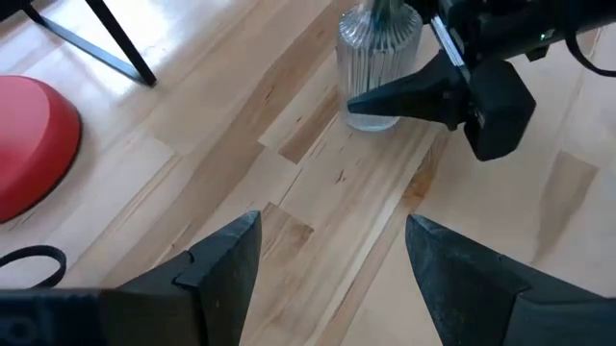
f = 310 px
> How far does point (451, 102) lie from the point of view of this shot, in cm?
20.1
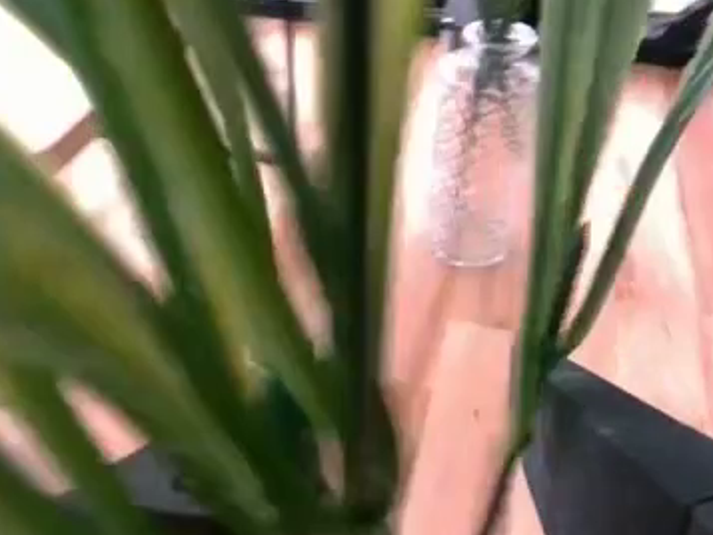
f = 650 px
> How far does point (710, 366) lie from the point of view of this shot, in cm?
33.3
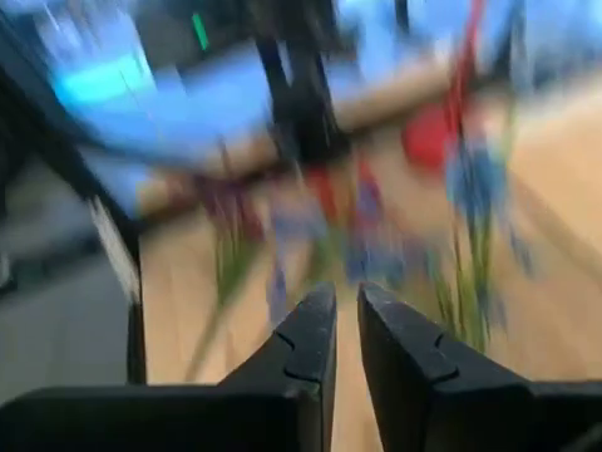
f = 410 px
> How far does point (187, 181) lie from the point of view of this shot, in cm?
71.9
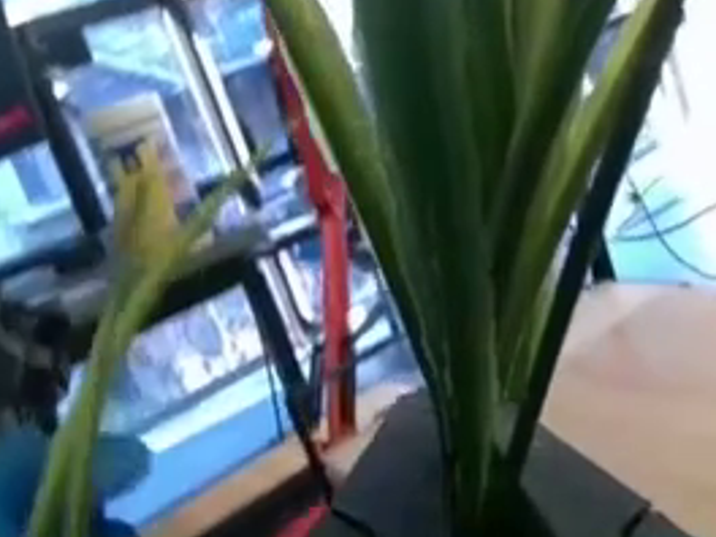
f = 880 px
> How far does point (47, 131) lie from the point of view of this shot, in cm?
107.8
